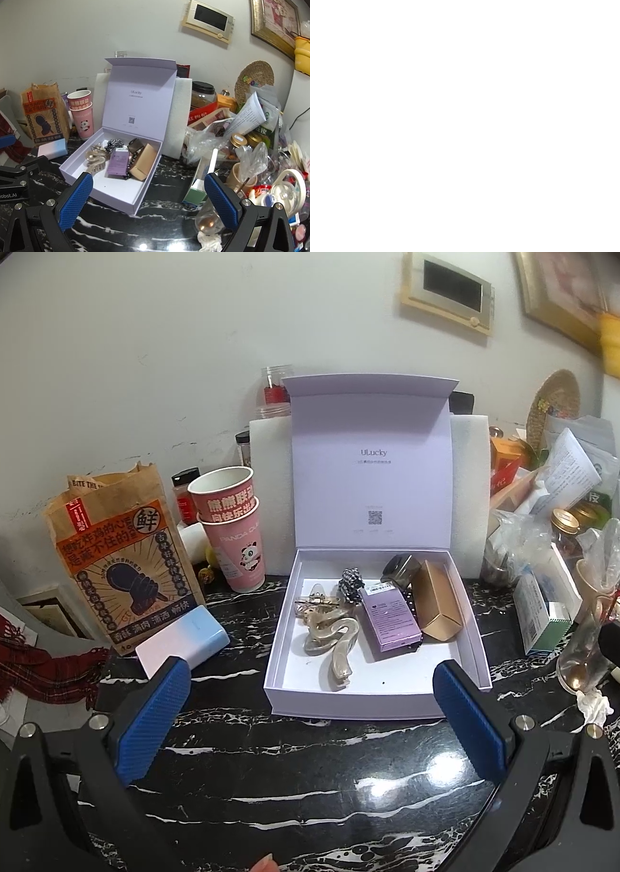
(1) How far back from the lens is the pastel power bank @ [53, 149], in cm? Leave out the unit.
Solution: 36.5
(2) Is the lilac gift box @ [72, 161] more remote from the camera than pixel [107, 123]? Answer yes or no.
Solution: no
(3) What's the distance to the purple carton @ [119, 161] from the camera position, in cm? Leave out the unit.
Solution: 35.2
